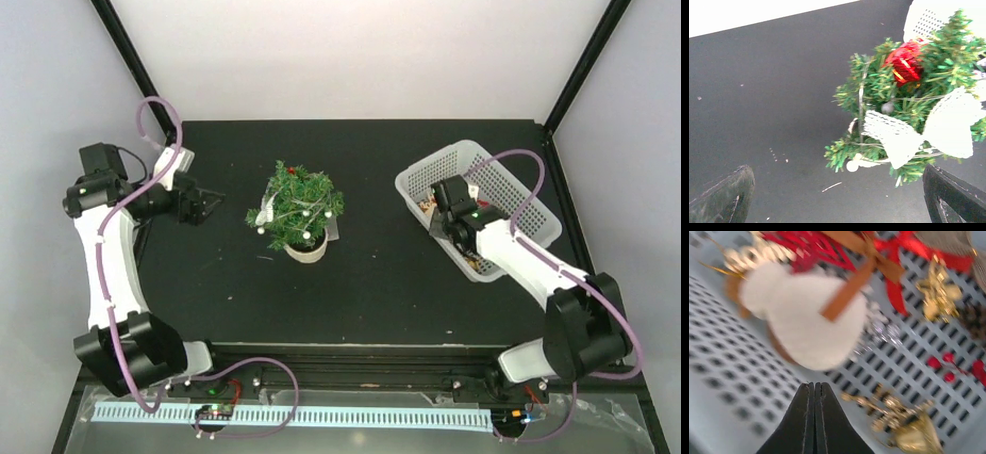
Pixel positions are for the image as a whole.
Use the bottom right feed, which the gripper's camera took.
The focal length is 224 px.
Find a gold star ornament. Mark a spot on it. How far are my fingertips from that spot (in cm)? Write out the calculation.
Where the fingertips would meet: pixel (814, 395), depth: about 9.6 cm
Gold star ornament: pixel (938, 292), depth: about 19.1 cm
Forward = object depth - fingertip depth = 19.1 - 9.6 = 9.5 cm
Right of the fingertips: about 11.0 cm
Down from the fingertips: about -5.6 cm
Distance = sqrt(forward^2 + right^2 + down^2) = sqrt(9.5^2 + 11.0^2 + (-5.6)^2) = 15.6 cm
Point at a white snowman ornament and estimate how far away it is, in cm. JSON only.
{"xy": [807, 314], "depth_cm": 18.9}
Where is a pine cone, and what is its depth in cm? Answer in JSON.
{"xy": [978, 320], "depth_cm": 18.8}
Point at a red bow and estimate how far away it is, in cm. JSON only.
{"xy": [906, 231], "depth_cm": 20.1}
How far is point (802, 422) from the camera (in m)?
0.064
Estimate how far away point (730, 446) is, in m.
0.092
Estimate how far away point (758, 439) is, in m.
0.103
